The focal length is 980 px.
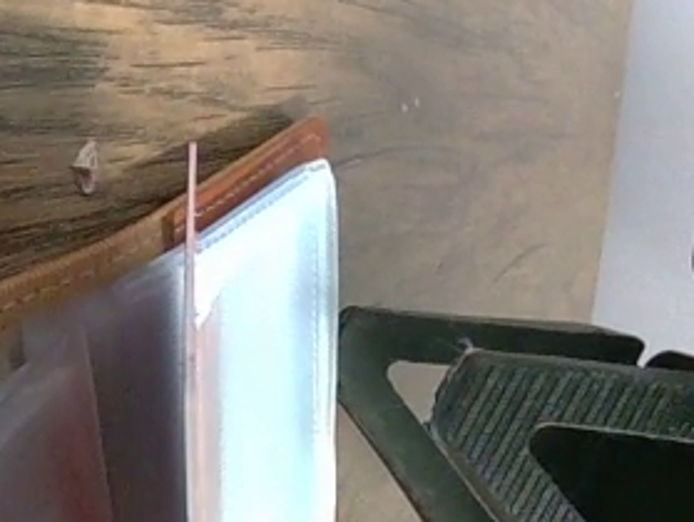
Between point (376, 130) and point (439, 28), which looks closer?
point (376, 130)

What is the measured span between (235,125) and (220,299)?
30mm

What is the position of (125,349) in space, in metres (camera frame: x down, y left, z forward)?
(0.012, 0.029, 0.126)

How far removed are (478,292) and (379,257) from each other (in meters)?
0.097

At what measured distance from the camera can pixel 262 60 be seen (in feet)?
0.531

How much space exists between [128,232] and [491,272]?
21.3cm

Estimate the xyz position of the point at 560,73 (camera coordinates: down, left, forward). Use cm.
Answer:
(-7.0, -7.9, 38.9)

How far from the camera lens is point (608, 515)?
183 mm

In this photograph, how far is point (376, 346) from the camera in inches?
7.91

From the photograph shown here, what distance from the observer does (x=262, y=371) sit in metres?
0.154

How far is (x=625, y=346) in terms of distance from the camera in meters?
0.231

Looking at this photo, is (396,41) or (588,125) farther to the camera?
(588,125)

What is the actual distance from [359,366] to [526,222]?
18.1 centimetres

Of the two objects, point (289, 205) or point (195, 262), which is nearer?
point (195, 262)

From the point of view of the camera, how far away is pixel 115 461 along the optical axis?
125 mm

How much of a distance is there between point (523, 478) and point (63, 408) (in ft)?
0.254

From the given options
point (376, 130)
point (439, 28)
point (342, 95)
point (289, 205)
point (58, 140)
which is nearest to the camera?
point (58, 140)

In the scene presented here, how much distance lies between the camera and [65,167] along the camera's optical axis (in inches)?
4.58

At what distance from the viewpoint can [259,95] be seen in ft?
0.533

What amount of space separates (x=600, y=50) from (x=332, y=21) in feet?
1.002

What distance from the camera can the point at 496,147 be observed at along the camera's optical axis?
312 millimetres

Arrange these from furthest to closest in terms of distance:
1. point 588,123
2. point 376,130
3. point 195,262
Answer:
point 588,123, point 376,130, point 195,262

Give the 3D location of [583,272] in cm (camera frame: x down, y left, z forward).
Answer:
(0.6, -11.5, 50.7)
